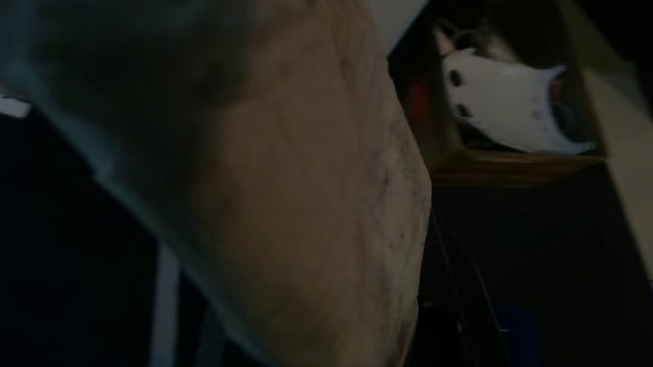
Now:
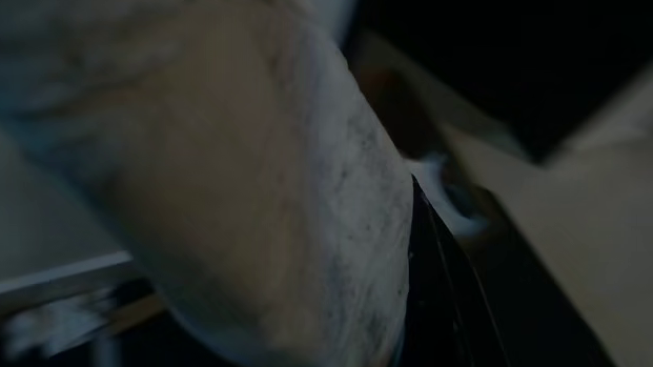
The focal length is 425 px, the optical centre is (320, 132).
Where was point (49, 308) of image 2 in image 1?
hidden
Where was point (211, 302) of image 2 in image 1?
on the gripper
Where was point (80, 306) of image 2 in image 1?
hidden
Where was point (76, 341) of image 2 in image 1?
hidden
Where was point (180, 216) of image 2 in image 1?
on the gripper
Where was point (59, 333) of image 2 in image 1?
hidden
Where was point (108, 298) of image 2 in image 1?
hidden
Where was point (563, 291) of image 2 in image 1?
[630, 252]
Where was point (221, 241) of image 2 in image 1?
on the gripper
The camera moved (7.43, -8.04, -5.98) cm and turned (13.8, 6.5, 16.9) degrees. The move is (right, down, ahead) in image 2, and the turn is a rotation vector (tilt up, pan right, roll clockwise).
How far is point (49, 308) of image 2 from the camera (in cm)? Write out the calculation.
Match in image 1: hidden, so can't triangulate
Depth by eye ≈ 66.2 cm
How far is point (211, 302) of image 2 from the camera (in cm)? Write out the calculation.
Match in image 1: it moves with the camera, so can't triangulate
Depth by eye ≈ 5.4 cm
